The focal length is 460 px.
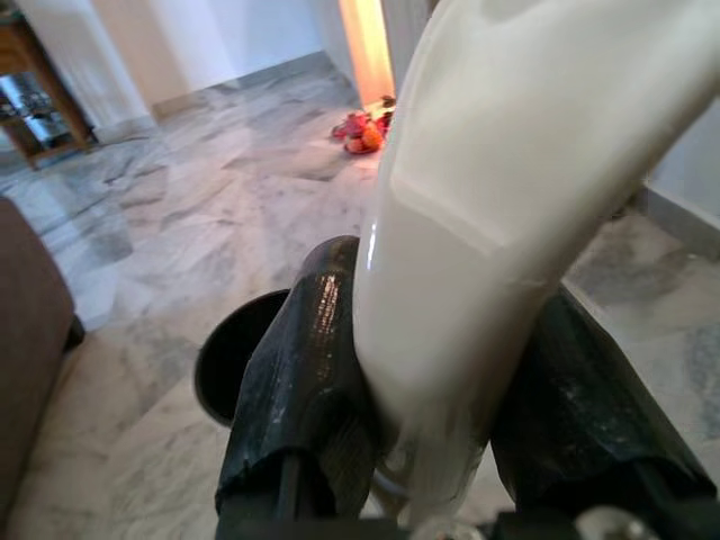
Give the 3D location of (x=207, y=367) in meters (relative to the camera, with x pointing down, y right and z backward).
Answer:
(0.180, -0.266, -0.784)

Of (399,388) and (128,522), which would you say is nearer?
(399,388)

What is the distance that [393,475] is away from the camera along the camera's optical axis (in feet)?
0.24

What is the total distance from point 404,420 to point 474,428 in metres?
0.01

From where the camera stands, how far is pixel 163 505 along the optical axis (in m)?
0.90

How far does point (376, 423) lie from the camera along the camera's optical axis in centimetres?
6.5

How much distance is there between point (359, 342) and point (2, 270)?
3.929 ft

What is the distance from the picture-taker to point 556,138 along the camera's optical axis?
62 mm

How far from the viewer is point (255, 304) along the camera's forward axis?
85.6 centimetres

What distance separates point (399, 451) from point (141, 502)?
3.476 ft

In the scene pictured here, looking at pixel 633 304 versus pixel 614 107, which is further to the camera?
pixel 633 304

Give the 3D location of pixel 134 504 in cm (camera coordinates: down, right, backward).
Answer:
(48.6, -45.8, -91.1)

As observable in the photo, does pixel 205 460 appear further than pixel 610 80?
Yes

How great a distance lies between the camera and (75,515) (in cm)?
91.7

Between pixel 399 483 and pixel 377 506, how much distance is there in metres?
0.01

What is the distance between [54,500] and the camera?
95.2cm

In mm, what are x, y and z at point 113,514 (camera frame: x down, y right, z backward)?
(503, -497, -906)

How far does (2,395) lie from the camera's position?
888 millimetres

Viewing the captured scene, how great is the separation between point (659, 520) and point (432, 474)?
3.3 cm

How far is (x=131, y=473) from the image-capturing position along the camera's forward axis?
3.142 feet
